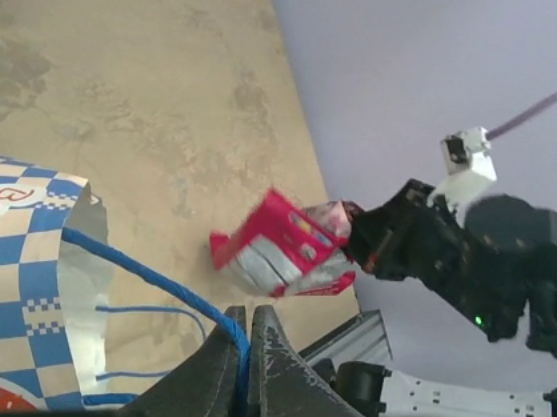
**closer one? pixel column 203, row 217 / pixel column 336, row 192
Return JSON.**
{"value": "pixel column 203, row 217"}

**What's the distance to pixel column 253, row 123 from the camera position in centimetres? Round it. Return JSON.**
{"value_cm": 85}

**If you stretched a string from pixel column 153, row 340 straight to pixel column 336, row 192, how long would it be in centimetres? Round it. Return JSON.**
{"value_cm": 51}

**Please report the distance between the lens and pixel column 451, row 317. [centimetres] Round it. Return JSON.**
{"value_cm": 91}

